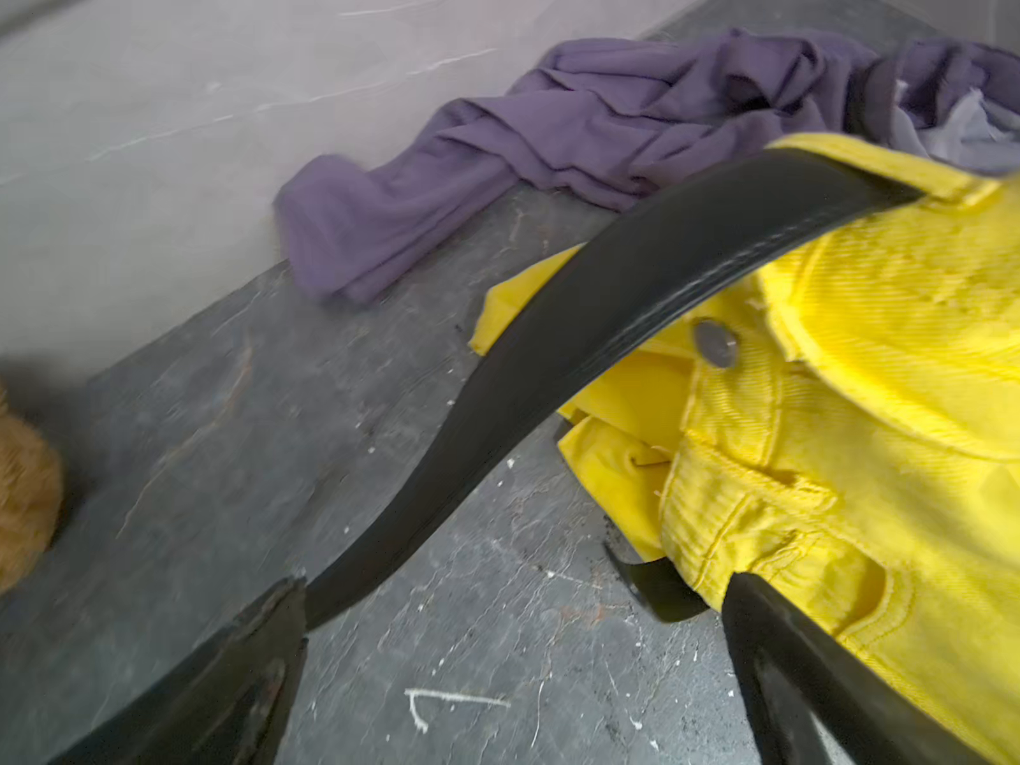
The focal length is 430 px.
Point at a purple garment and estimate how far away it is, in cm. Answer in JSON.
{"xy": [622, 115], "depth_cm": 43.7}
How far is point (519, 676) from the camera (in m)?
0.279
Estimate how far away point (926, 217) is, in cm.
9.6
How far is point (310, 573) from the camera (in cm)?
31.6
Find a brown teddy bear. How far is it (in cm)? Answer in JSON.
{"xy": [10, 495], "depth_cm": 28.9}
